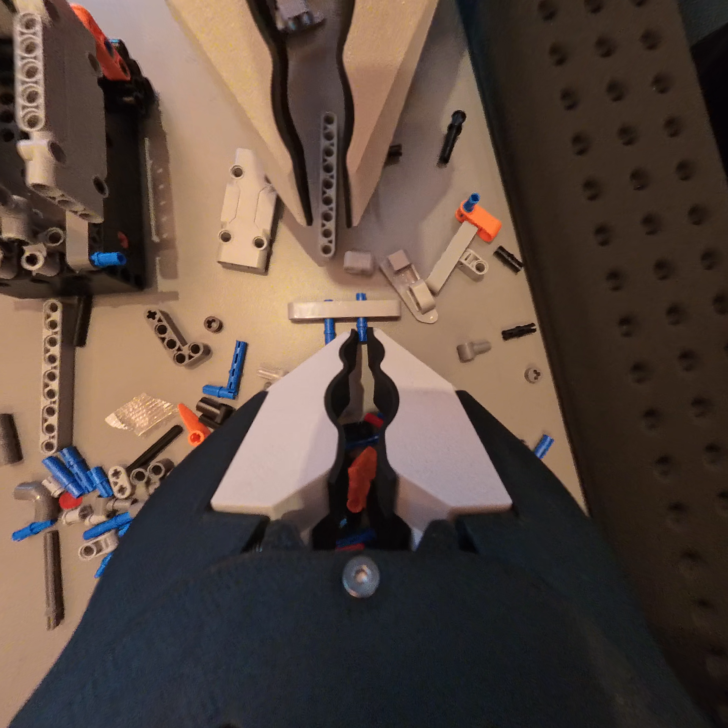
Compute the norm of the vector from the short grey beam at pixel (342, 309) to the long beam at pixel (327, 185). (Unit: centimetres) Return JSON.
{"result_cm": 6.4}
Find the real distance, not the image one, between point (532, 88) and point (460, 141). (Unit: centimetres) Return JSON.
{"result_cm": 3.6}
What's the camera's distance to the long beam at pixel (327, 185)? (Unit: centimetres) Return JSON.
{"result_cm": 15.3}
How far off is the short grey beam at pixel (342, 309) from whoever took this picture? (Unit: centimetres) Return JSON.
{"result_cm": 14.6}
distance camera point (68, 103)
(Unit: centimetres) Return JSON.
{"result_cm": 10.3}
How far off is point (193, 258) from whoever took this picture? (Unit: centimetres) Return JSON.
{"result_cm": 15.3}
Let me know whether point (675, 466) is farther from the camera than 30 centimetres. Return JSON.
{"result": false}
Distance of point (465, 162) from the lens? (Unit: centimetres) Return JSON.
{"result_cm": 15.9}
